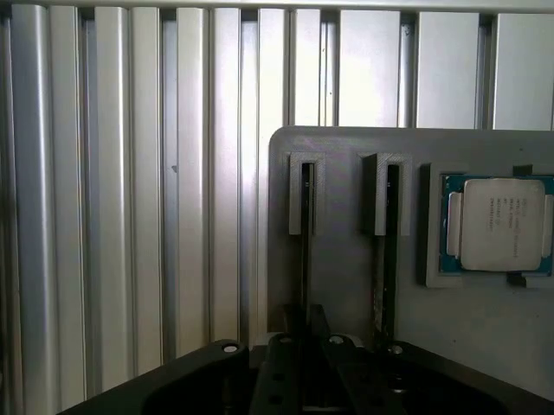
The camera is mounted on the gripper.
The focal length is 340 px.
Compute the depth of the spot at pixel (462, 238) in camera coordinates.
Roughly 15.2 centimetres.
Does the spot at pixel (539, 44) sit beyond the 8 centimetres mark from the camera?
yes
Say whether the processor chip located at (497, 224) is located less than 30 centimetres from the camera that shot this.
yes
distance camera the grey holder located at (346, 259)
Its depth is about 16.5 centimetres.
